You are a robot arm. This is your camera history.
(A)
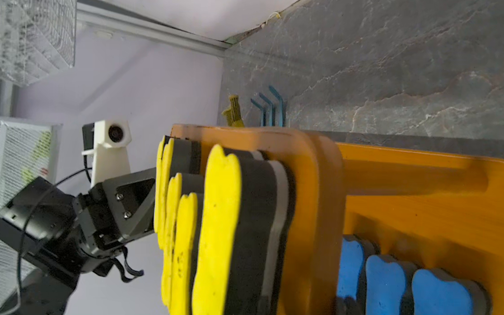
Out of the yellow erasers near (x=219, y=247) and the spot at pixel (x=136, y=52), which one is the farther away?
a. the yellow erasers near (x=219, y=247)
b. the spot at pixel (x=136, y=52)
b. the spot at pixel (x=136, y=52)

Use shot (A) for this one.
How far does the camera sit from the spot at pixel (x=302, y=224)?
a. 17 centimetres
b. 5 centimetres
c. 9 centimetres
c. 9 centimetres

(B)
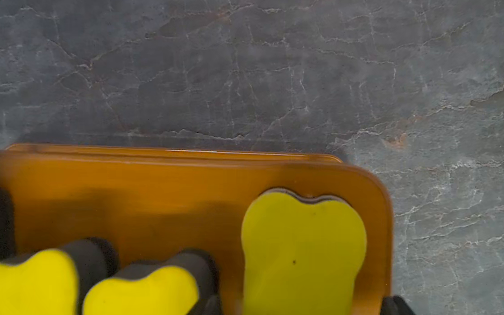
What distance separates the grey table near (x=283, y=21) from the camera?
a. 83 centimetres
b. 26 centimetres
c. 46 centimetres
b. 26 centimetres

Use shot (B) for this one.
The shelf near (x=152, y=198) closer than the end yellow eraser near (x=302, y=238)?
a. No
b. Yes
a. No

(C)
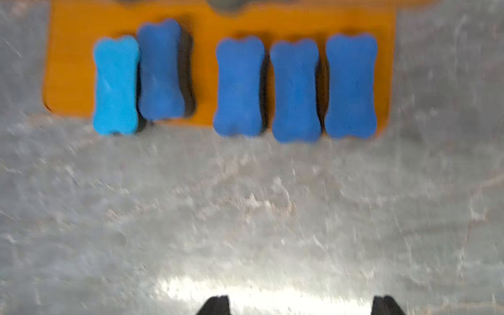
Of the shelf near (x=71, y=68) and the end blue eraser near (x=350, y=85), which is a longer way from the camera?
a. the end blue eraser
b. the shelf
b. the shelf

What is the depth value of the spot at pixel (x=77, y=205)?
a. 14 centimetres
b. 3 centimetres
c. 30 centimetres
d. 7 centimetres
c. 30 centimetres

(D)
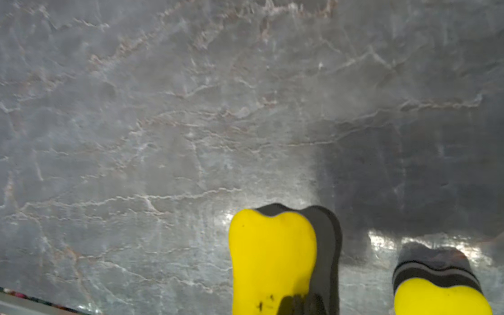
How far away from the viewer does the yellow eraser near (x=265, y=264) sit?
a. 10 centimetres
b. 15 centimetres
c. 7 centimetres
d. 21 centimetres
a. 10 centimetres

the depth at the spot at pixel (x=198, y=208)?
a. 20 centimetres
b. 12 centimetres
a. 20 centimetres

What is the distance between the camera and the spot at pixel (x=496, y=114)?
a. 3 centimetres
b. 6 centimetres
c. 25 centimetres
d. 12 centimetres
d. 12 centimetres

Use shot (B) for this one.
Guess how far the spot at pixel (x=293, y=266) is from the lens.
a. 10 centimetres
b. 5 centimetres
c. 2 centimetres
a. 10 centimetres

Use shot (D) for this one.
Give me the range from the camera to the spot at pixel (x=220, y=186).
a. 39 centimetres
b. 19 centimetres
b. 19 centimetres

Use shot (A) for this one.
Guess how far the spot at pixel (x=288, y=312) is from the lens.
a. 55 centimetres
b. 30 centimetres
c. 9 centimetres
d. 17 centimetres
c. 9 centimetres

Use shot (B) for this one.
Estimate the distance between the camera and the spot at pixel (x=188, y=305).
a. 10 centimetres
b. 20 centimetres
a. 10 centimetres

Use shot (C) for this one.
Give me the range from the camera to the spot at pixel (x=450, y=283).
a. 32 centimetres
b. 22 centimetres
b. 22 centimetres

